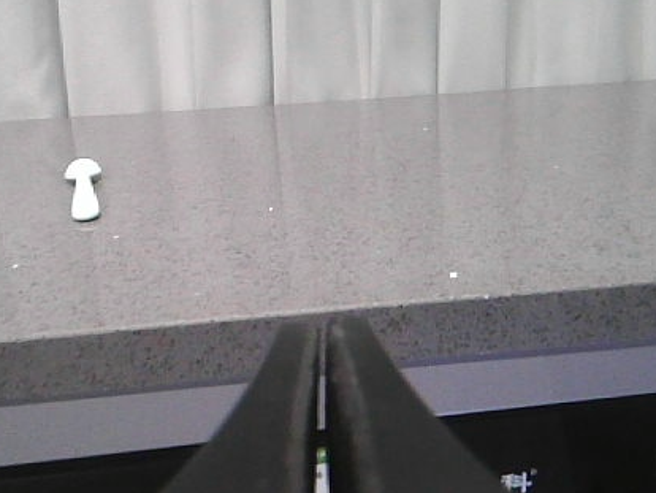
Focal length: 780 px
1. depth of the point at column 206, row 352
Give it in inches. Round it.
19 inches
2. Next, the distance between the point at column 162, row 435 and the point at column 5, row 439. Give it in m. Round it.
0.09 meters
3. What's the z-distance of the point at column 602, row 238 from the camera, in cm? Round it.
55 centimeters
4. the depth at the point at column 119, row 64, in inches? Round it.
40 inches
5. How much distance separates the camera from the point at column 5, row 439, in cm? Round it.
48 centimeters
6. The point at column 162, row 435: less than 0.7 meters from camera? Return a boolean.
true
